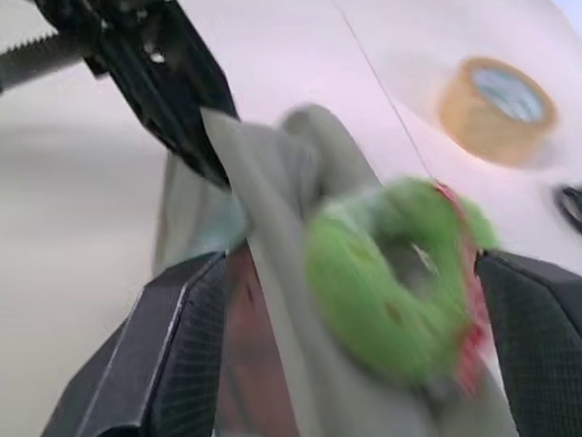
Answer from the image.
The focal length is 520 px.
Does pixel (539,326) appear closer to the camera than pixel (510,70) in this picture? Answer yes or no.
yes
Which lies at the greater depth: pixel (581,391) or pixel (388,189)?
pixel (388,189)
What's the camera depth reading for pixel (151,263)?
31.6 centimeters
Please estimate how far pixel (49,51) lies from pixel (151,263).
15.0 centimeters
